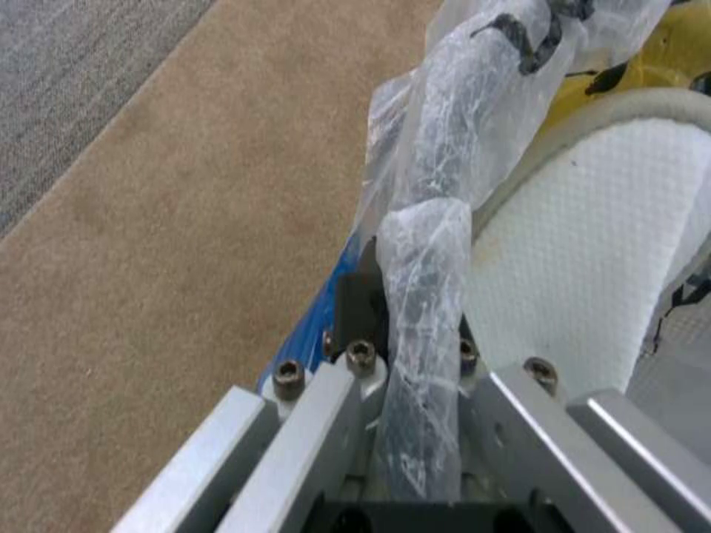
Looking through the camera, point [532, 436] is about 72 mm away.
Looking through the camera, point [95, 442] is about 329 mm away.
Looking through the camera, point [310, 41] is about 557 mm away.
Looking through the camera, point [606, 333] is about 144 mm away.
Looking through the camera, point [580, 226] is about 142 mm away.
